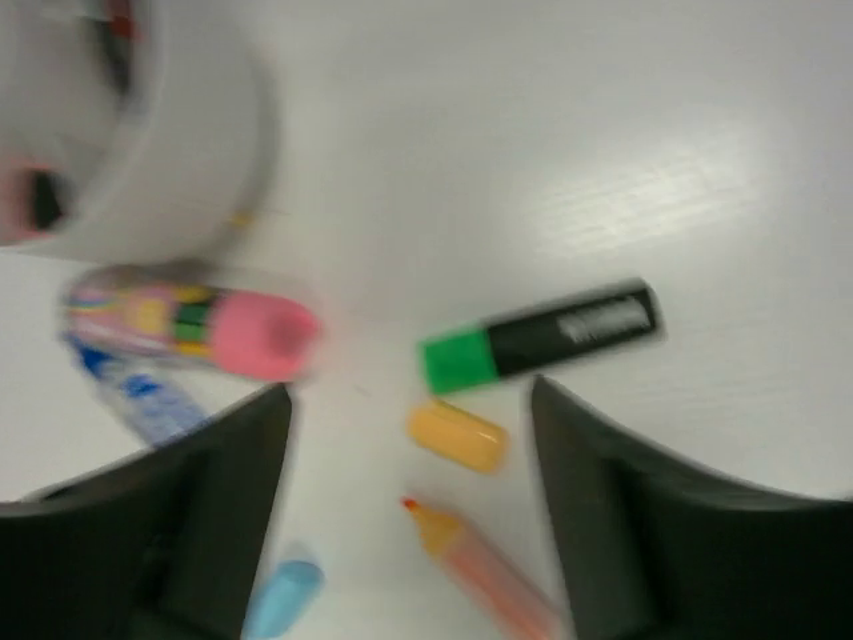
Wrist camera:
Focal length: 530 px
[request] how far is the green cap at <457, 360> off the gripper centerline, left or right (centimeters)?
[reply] Right by 1.8 cm.
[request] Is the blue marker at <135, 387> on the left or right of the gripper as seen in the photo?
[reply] Left.
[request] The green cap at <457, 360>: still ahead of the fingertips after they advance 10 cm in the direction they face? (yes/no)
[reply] No.
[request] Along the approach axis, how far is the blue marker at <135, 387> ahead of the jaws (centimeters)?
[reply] ~8.0 cm.
